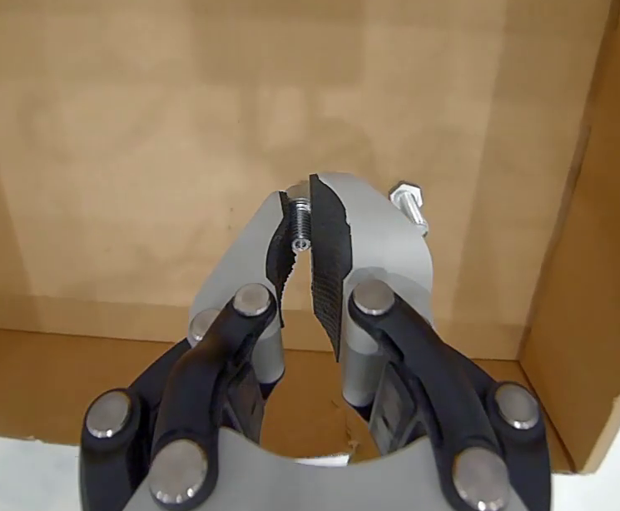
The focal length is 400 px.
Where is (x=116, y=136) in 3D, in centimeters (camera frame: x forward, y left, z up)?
(17.7, 8.8, 5.3)

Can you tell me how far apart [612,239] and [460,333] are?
92 mm

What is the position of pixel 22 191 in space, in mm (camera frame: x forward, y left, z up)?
(196, 140, 31)

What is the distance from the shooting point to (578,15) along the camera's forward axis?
0.437 feet

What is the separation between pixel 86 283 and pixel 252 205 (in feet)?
0.335

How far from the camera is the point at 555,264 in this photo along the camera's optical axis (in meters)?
0.182

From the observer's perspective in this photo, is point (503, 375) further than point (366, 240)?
Yes

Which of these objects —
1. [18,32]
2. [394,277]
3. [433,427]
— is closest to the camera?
[433,427]

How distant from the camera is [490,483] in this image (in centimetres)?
5.8

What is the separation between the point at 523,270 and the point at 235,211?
143 mm

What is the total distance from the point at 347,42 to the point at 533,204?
110 millimetres

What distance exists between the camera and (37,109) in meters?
0.174

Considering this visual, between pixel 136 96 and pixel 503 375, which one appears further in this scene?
pixel 503 375

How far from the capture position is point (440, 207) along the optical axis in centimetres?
17.8

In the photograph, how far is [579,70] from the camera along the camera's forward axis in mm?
143

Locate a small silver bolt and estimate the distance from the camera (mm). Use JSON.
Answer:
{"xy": [300, 227], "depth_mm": 128}

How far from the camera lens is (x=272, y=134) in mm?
170

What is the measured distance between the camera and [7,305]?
23.0 centimetres
